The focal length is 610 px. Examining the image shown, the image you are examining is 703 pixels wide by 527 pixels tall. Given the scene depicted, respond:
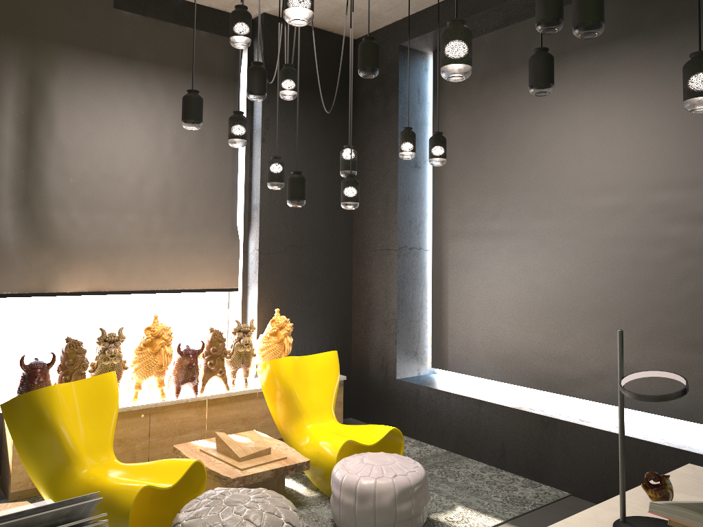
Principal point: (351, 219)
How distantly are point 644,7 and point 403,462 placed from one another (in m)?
3.60

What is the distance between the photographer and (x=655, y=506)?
169 centimetres

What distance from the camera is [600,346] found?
4.56 meters

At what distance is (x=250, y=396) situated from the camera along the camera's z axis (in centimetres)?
506

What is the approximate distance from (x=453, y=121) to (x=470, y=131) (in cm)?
25

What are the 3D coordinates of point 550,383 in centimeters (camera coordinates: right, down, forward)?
(160, 132, 488)

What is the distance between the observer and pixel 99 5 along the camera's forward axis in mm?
5026

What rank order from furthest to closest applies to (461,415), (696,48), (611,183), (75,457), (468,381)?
(468,381), (461,415), (611,183), (696,48), (75,457)

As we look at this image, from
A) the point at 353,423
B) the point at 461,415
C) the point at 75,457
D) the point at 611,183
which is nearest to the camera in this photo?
the point at 75,457

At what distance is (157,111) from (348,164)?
6.59ft

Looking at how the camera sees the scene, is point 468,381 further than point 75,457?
Yes

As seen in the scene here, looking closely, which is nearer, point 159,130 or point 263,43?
point 159,130

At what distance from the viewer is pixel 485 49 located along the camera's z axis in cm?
558

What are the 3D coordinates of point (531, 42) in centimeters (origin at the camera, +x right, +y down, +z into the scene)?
(153, -152, 519)

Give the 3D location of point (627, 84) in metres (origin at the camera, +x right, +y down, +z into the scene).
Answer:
(2.04, -1.00, 4.50)

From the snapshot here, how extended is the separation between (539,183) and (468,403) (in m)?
1.91

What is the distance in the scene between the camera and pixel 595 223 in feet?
15.2

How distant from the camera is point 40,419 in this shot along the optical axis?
11.0 feet

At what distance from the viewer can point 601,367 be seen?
14.9 feet

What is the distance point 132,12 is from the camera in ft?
17.0

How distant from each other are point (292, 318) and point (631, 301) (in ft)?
9.75

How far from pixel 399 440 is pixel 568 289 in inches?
69.7

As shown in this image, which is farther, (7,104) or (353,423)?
(353,423)
